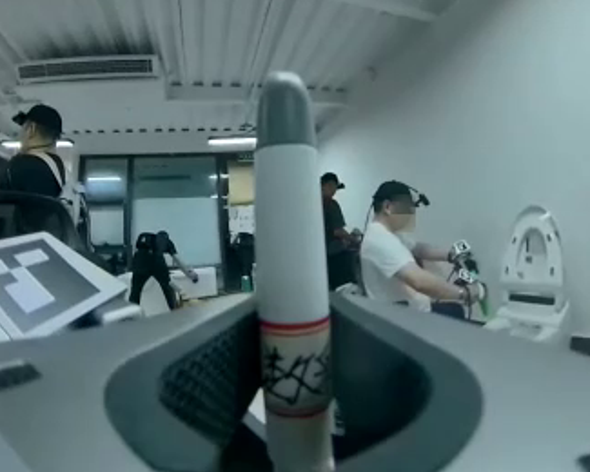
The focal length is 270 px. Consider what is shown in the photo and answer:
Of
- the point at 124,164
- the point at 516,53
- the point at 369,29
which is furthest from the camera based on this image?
the point at 124,164

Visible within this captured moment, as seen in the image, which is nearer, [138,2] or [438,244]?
[138,2]

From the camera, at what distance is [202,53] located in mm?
2231

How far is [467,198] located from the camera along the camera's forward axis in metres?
1.949

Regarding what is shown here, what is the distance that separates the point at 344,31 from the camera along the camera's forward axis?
210.1 cm

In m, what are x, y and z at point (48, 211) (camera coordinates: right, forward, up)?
(-0.639, 0.582, 0.019)

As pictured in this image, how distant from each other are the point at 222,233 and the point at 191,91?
8.234 ft

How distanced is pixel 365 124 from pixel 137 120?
3.330m

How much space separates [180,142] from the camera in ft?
13.939

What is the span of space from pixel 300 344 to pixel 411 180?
2.747m

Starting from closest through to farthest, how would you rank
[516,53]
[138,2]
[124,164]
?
[516,53] < [138,2] < [124,164]

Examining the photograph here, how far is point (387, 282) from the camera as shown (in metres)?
1.275

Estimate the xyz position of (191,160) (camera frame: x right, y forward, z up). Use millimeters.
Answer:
(-1812, 4462, 1237)

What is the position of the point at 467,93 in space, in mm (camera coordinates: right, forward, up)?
(1345, 1682, 1008)

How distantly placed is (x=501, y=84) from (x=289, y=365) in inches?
85.82

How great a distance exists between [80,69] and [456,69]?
10.737 ft

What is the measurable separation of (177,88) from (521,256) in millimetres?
3591

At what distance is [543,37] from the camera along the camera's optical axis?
100.6cm

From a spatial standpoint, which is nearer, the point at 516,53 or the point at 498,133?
the point at 516,53

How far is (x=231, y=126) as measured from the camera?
4.255 meters

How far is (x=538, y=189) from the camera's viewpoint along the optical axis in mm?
1389

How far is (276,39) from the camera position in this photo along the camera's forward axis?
2126mm

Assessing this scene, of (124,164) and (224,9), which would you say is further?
(124,164)
